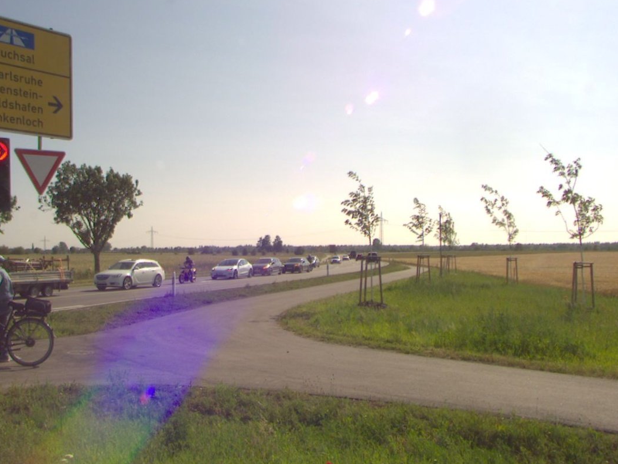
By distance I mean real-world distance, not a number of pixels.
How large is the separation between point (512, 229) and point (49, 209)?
113 ft

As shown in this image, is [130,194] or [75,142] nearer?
[75,142]

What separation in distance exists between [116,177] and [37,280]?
2546 cm

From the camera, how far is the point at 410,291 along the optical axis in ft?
91.1

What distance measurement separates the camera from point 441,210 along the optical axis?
48836 mm

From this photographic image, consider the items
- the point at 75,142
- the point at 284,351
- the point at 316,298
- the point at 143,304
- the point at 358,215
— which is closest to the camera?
the point at 75,142

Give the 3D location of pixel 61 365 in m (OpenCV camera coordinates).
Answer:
(-3.83, 1.99, 8.41)

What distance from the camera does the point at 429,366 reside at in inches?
394

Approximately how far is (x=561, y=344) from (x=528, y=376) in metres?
2.51

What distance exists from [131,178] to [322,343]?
4023 cm

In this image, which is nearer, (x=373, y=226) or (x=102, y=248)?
(x=373, y=226)

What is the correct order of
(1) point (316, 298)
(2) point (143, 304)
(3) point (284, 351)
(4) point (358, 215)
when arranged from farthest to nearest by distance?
(1) point (316, 298) > (4) point (358, 215) > (2) point (143, 304) > (3) point (284, 351)

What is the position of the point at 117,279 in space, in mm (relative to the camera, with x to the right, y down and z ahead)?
(-9573, 2254, 27692)

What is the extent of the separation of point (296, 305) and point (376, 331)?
8117mm

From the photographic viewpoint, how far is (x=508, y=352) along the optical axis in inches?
450

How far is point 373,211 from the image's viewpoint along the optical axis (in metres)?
21.5

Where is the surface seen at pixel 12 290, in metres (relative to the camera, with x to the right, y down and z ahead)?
(-4.59, 0.85, 8.33)

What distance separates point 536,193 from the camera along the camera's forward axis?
24136mm

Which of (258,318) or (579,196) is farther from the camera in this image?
(579,196)

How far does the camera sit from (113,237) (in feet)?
166

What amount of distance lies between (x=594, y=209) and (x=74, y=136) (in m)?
20.1

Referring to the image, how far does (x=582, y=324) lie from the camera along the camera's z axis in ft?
61.0

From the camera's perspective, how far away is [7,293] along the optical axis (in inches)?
325
